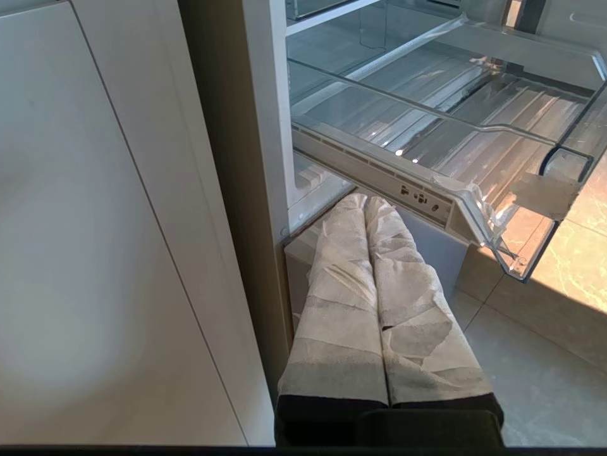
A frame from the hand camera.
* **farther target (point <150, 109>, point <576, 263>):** Point <576, 263>
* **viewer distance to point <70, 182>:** 28.6 cm
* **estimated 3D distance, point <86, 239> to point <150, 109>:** 10.7 cm
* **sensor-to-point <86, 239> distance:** 31.6 cm
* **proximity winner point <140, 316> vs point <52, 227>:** Point <52, 227>
